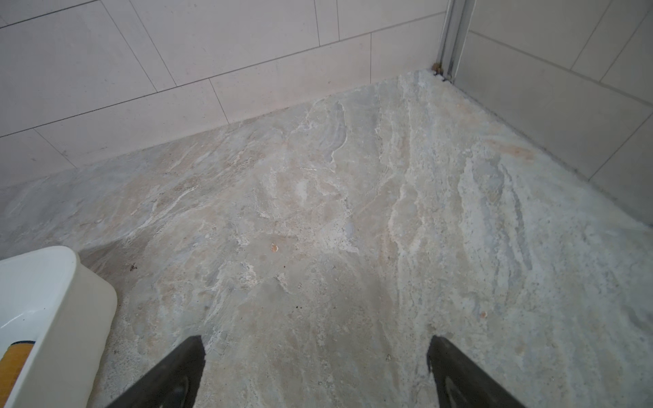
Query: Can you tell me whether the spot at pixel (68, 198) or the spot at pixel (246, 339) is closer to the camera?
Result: spot at pixel (246, 339)
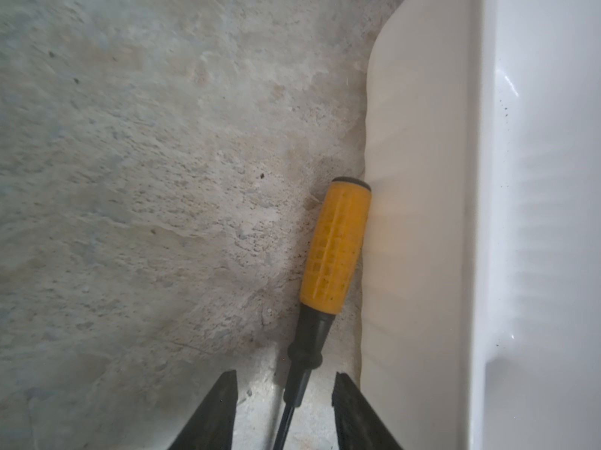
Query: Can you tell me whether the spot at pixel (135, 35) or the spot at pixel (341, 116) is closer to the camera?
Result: spot at pixel (135, 35)
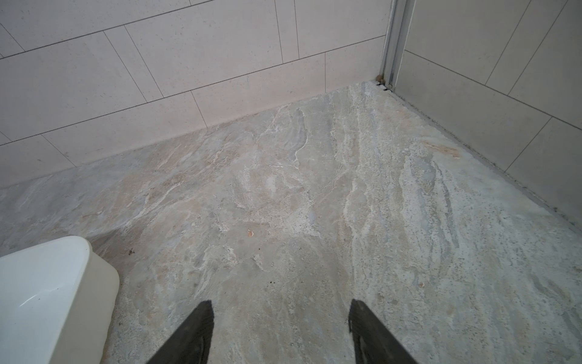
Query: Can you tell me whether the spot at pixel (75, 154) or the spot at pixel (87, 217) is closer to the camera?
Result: spot at pixel (87, 217)
